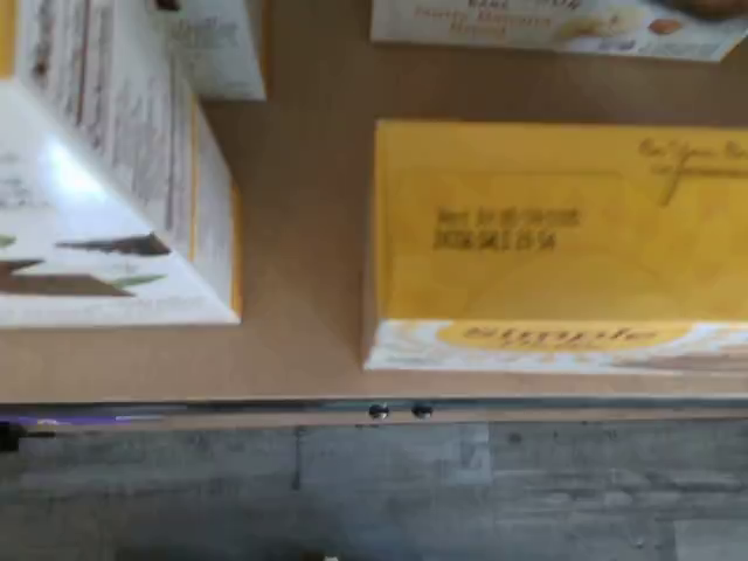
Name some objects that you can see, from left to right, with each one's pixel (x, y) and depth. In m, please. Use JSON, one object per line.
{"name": "white box", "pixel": [118, 202], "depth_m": 0.134}
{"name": "white box", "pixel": [220, 43], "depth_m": 0.253}
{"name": "yellow box", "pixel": [497, 247], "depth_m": 0.151}
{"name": "white box", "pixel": [653, 28], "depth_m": 0.293}

